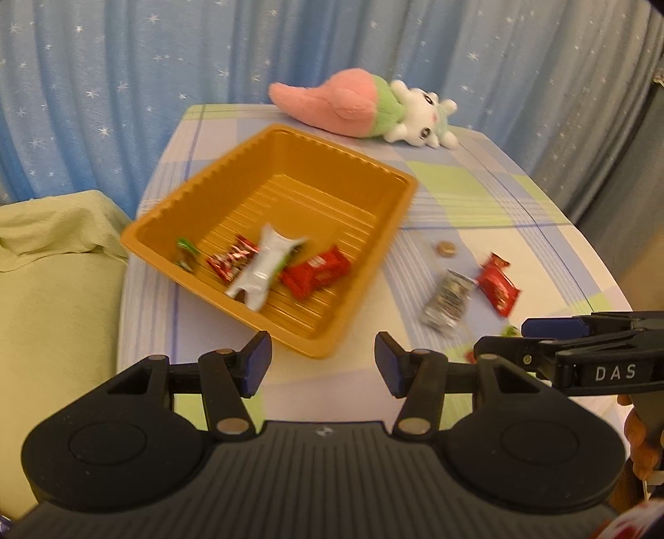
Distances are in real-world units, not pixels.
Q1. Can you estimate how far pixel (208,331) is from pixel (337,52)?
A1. 720 millimetres

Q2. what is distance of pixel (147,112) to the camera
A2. 614 millimetres

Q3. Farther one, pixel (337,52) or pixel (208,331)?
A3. Pixel (337,52)

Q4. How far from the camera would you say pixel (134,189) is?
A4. 760 millimetres

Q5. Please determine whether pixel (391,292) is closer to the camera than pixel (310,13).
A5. Yes

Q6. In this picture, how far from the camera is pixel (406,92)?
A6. 512 millimetres

